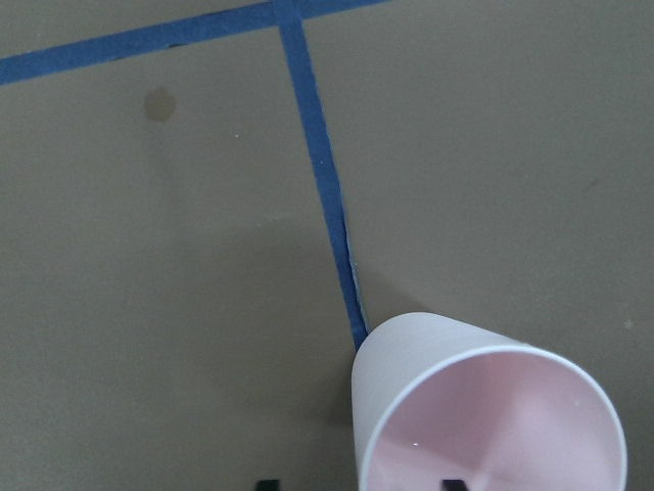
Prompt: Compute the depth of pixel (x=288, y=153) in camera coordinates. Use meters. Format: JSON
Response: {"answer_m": 0.200}

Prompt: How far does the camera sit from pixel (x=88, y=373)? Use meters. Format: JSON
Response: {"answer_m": 0.201}

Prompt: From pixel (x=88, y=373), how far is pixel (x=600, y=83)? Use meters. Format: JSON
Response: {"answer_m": 0.256}

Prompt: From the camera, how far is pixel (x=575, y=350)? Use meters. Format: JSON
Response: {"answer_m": 0.219}

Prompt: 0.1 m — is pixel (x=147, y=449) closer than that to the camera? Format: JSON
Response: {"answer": false}

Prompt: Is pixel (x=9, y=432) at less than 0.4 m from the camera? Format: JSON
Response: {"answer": true}

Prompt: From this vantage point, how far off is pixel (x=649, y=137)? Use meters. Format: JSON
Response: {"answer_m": 0.213}

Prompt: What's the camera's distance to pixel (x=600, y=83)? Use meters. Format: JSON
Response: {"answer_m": 0.209}

